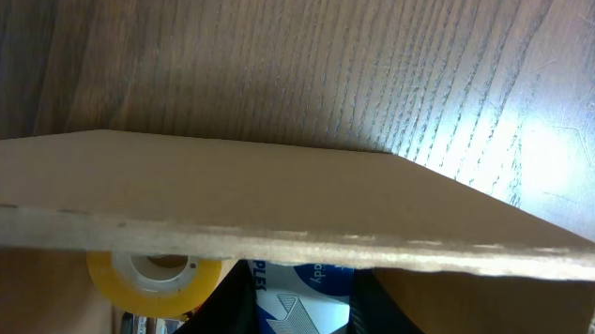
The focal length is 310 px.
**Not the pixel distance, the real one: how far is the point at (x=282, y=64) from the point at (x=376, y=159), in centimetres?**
Roughly 5.8cm.

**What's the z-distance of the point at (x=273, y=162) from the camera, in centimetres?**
It's roughly 9.7cm from the lens.

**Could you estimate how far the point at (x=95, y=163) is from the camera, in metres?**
The point at (x=95, y=163) sits about 0.070m away.

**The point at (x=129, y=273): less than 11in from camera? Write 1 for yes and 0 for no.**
1

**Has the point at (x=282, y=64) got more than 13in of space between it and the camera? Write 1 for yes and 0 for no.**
0

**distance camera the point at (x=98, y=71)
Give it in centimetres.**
Roughly 13.2cm.

